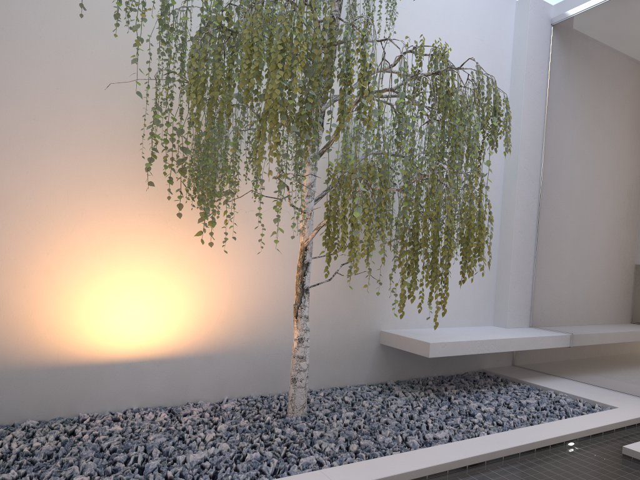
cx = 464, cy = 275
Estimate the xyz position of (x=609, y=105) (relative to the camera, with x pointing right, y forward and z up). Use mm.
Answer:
(1121, 4273, 1384)

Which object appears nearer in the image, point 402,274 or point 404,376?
point 402,274

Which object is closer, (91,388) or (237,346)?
(91,388)

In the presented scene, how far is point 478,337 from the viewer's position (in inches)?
157

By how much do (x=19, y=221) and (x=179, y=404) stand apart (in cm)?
132

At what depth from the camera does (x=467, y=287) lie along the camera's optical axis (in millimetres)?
4608

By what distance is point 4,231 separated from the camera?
8.86 ft

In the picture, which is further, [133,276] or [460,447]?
[133,276]

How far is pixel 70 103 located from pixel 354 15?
1.67 metres

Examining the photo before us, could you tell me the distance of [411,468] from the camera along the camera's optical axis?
92.1 inches

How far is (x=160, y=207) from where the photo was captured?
10.3 ft

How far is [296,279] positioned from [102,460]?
1.27 metres

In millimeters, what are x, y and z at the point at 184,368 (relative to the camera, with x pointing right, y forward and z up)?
(-1743, 3254, -575)

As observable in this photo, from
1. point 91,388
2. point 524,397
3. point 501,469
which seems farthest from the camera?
point 524,397

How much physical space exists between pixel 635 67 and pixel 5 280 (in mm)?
4244

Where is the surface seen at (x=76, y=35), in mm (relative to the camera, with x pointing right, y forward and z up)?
(-2140, 2840, 1298)

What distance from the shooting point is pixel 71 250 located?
2.88 m

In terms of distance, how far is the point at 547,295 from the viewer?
15.4 feet

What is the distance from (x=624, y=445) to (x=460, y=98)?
223 cm

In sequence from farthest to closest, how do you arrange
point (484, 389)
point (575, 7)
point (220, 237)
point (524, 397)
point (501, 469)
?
point (575, 7) > point (484, 389) > point (524, 397) > point (220, 237) > point (501, 469)

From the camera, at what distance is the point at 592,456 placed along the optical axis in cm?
275

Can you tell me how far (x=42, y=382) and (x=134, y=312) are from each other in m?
0.55

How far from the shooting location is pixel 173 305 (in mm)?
3197
